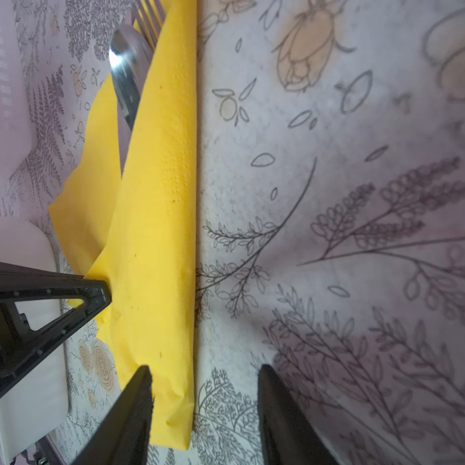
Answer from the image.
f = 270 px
Compared with the jaws, is the fork on the left or the right?
Left.
Are my fingertips within 100 millimetres of the bright yellow paper napkin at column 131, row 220?
Yes.
depth from camera for the fork
Measure in millimetres. Roughly is fine. Spell it out.
One hundred fifteen millimetres.
